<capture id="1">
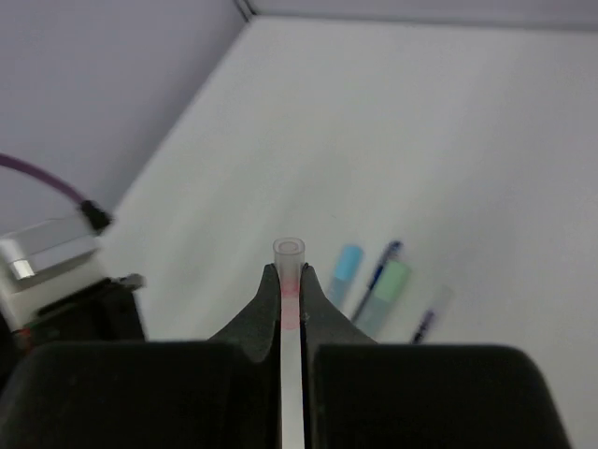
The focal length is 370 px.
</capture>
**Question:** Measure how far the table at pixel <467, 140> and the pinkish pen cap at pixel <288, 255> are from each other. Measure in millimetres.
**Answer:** The actual distance between the table at pixel <467, 140> and the pinkish pen cap at pixel <288, 255> is close to 401 mm.

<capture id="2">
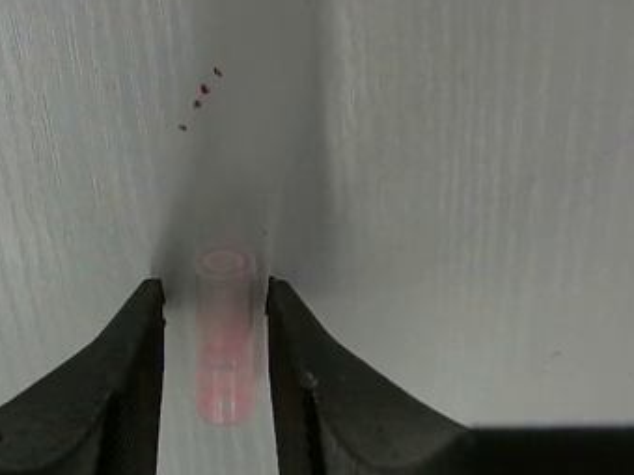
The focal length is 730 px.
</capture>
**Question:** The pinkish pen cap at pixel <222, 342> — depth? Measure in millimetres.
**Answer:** Measured from the camera, the pinkish pen cap at pixel <222, 342> is 161 mm away.

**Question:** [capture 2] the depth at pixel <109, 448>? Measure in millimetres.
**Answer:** The camera's distance to pixel <109, 448> comes out to 77 mm.

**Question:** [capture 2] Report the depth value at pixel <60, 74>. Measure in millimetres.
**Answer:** Along the camera's viewing axis, pixel <60, 74> is 126 mm out.

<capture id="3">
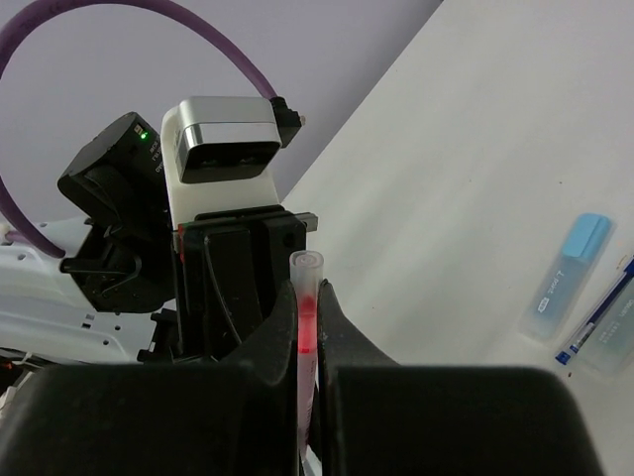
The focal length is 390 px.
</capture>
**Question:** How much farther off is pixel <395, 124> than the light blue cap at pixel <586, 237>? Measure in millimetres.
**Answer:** In this image, pixel <395, 124> is behind the light blue cap at pixel <586, 237> by roughly 302 mm.

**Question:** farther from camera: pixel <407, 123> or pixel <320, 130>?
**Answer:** Comparing pixel <407, 123> with pixel <320, 130>, the object at greater depth is pixel <320, 130>.

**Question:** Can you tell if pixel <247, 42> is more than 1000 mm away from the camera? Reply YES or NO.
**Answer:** NO.

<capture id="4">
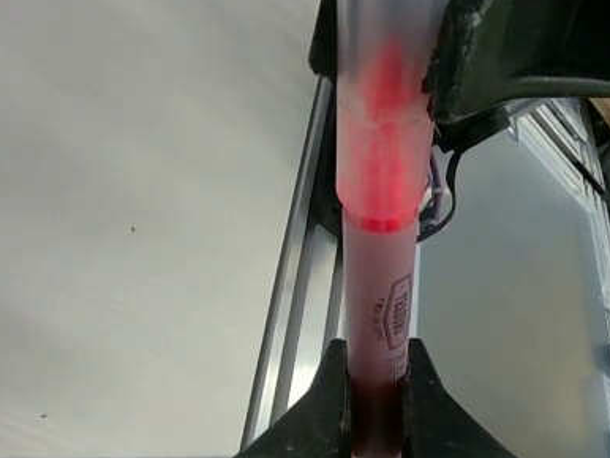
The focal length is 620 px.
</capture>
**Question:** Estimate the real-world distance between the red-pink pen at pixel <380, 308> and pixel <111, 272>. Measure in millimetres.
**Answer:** A string stretched from the red-pink pen at pixel <380, 308> to pixel <111, 272> would measure 245 mm.

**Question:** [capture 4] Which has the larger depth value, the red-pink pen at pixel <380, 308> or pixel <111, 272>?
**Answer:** Checking the red-pink pen at pixel <380, 308> against pixel <111, 272>, the farther from the camera turns out to be pixel <111, 272>.

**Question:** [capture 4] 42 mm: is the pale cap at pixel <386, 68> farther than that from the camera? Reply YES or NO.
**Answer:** YES.

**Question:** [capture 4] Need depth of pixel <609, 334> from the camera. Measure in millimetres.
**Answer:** Pixel <609, 334> appears at a camera distance of 758 mm.

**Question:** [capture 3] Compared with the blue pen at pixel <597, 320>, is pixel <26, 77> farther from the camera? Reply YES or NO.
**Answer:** YES.

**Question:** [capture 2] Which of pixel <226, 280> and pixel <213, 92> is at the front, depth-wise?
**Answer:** Of pixel <226, 280> and pixel <213, 92>, nearest the camera position is pixel <213, 92>.

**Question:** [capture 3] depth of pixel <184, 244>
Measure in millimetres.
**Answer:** Looking through the camera, pixel <184, 244> is about 181 mm away.

